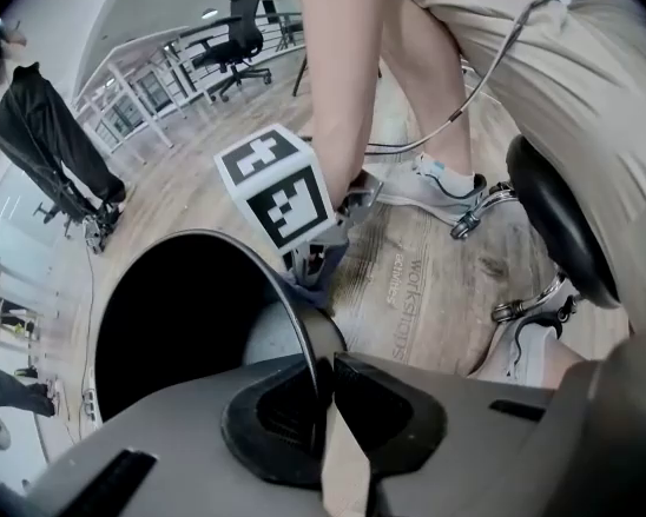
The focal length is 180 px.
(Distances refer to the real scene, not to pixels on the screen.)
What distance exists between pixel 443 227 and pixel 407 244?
0.341 ft

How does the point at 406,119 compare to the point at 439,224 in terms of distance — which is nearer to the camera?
the point at 439,224

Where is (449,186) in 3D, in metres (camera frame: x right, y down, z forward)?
(0.243, -0.141, 0.287)

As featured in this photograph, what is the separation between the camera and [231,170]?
0.116m

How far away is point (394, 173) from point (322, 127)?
26.7cm

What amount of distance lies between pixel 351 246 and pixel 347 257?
0.087 feet

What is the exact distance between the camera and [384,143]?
0.504 meters

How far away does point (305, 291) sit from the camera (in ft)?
0.832

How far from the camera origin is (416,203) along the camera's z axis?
0.369 metres

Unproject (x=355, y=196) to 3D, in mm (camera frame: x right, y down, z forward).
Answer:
(39, -76, 206)

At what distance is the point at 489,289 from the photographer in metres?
0.281

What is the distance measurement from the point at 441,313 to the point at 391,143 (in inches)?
20.71

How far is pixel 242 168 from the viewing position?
0.115 m

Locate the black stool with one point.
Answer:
(553,230)

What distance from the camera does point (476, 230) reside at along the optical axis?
33.7cm

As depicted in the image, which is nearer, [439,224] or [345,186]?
[345,186]

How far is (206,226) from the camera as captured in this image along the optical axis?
0.478 m

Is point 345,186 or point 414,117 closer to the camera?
point 345,186
